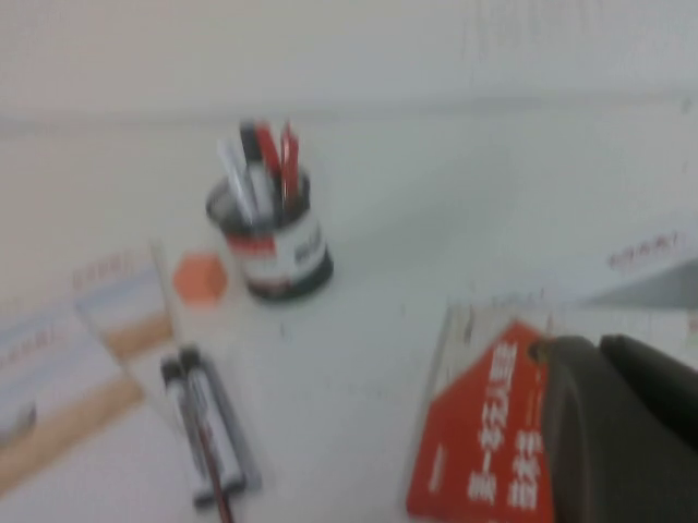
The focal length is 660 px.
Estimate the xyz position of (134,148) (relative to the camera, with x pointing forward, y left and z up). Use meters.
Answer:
(0.887, 0.275, 0.161)

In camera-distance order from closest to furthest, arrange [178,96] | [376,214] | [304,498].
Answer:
[304,498] < [376,214] < [178,96]

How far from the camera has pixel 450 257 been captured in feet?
1.839

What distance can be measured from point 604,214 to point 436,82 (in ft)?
1.014

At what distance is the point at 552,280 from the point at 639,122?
0.786 ft

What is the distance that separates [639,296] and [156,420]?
1.200 ft

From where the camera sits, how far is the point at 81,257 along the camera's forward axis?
2.304 ft

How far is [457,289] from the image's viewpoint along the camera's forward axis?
529 millimetres

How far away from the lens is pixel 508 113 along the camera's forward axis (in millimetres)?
719

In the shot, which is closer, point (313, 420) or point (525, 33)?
point (313, 420)

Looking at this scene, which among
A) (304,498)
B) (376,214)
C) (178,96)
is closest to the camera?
(304,498)

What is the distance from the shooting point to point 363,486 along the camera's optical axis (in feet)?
1.345

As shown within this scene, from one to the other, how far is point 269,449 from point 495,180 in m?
0.338

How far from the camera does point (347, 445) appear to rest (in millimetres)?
441

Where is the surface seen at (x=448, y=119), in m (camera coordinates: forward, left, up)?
(0.743, -0.122, 0.169)

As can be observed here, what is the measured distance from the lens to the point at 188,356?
530 millimetres

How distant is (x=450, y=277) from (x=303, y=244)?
0.125 m

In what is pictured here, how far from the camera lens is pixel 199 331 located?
56.5 cm

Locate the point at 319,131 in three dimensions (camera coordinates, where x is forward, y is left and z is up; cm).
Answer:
(80.0, 2.6, 16.8)

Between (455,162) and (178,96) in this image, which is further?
(178,96)

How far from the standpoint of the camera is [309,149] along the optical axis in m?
0.770

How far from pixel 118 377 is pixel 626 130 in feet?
1.705

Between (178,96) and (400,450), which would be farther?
(178,96)
